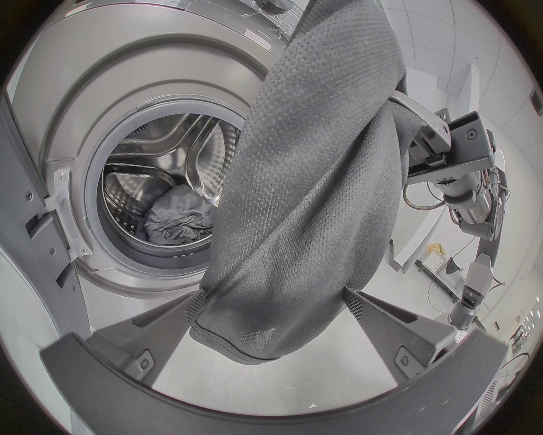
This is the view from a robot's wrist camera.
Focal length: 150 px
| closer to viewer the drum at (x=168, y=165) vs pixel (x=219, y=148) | drum at (x=168, y=165) |
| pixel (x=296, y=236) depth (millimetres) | 78 |
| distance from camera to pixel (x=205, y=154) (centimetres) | 45 |
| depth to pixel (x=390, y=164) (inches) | 3 |
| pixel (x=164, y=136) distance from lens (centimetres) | 32 |
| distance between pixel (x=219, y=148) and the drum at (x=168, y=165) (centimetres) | 19 |
